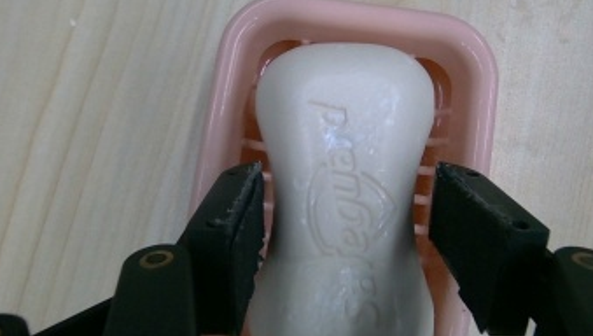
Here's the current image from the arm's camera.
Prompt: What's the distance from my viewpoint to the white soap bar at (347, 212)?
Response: About 8.1 centimetres from the camera.

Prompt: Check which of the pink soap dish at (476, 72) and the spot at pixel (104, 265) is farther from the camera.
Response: The spot at pixel (104, 265) is the more distant one.

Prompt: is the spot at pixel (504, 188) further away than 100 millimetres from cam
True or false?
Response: True.

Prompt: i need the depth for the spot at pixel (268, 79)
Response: About 9.2 centimetres.

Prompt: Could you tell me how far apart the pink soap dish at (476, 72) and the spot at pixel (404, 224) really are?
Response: I get 5.6 centimetres.

